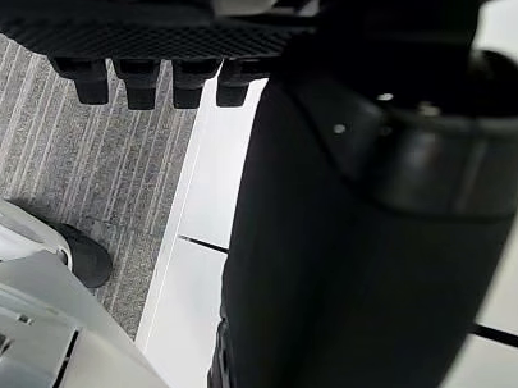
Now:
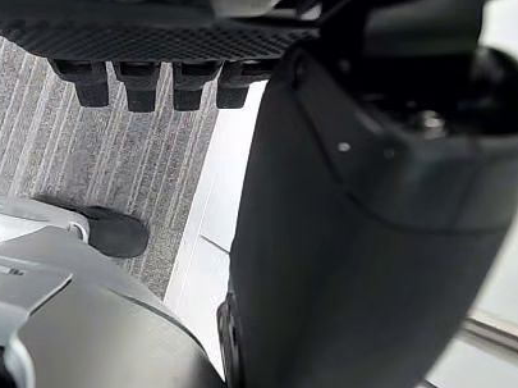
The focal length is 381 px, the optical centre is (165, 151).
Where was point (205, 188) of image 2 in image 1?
[183, 191]
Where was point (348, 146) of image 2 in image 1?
on the gripper
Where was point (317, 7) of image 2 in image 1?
on the gripper
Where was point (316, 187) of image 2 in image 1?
on the gripper
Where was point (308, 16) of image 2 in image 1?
on the gripper
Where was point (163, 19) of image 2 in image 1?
on the gripper
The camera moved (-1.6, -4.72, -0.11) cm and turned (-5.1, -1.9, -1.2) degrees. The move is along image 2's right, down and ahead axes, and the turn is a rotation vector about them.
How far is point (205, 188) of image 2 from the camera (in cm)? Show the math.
Match in image 1: (183, 191)
Lens distortion: small
With the camera's turn undone = (183, 191) rotated by (5.1, 1.9, 1.2) degrees = (195, 157)
Shift in y = 157 - 188 = -31 px
Pixels from centre = 157 - 151 = 6 px
Depth = (focal length · move down - pixels from centre · move ahead) / shift = (381 · (-4.72) - 6 · (-0.11)) / (-31) = (-1798.32 - (-0.66)) / (-31) = -1797.66 / (-31) = 58.0 cm
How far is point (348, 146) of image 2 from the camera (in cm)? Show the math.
Match in image 1: it moves with the camera, so can't triangulate
Depth ≈ 4.7 cm
